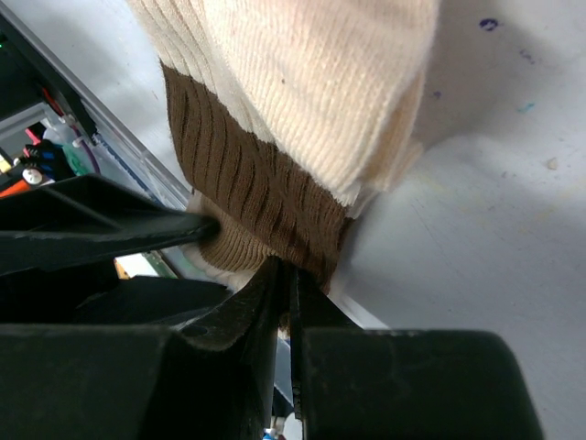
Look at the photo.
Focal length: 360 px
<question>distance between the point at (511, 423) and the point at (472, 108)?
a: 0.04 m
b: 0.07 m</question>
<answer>a</answer>
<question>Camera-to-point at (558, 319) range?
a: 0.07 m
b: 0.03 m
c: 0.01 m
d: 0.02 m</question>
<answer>a</answer>
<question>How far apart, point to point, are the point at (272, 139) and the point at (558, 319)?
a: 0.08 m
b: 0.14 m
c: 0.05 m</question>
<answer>a</answer>
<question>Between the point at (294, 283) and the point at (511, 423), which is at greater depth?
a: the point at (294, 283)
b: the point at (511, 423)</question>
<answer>a</answer>
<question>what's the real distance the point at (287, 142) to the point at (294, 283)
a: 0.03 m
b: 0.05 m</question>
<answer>b</answer>
